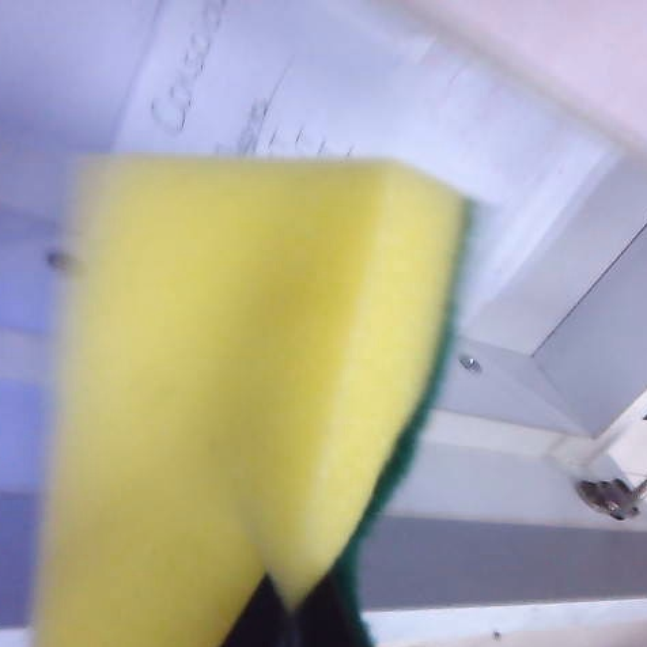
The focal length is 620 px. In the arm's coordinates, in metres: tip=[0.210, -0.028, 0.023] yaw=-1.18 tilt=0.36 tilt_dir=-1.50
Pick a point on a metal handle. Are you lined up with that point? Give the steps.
Metal handle: pixel (621, 491)
Spot straight below the gripper: (183, 159)
Offset right in the picture ≈ 0.180 m
Offset up in the picture ≈ -0.168 m
Picture right, in the arm's axes = (cos(yaw), sin(yaw)) = (cos(-1.18), sin(-1.18)) = (0.381, -0.925)
Picture up, in the arm's axes = (-sin(yaw), cos(yaw)) = (0.925, 0.381)
Move = offset right · picture right + offset up · picture up = 0.180 · (0.381, -0.925) + (-0.168) · (0.925, 0.381) = (-0.087, -0.231) m
Goal = tip + move = (0.210, -0.028) + (-0.087, -0.231) = (0.123, -0.259) m
Distance to move = √((-0.087)² + (-0.231)²) = 0.247 m
Lined up (within 0.02 m)? 0.247 ≥ 0.02, so no
